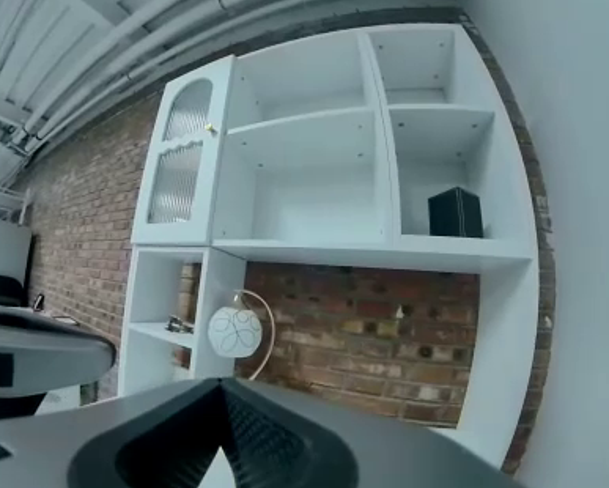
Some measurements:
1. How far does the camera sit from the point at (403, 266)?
About 635 mm.
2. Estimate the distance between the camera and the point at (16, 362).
About 46 mm.
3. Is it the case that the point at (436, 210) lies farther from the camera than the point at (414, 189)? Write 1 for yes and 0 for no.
0
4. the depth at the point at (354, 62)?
About 687 mm.
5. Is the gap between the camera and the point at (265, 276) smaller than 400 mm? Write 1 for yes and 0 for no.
0
